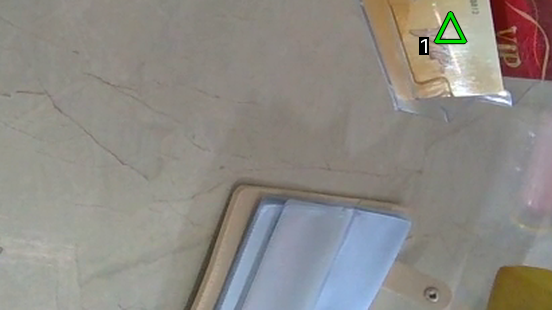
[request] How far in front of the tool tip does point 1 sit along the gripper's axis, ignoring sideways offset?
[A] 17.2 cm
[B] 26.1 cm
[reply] [A]
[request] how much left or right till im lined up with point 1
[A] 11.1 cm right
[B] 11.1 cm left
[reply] [A]
